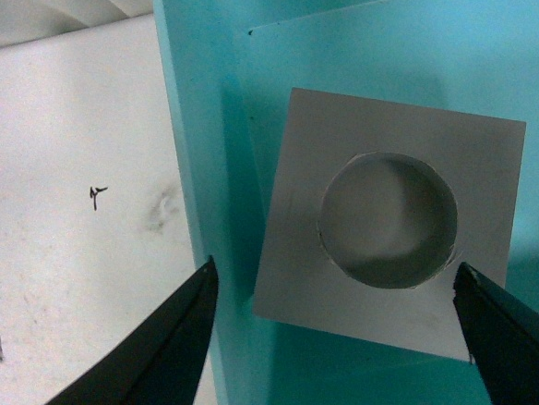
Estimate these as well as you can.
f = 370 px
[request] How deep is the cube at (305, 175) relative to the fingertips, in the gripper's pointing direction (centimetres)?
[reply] 4.4 centimetres.
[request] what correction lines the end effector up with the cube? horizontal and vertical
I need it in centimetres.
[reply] Left by 0.5 centimetres, up by 0.5 centimetres.
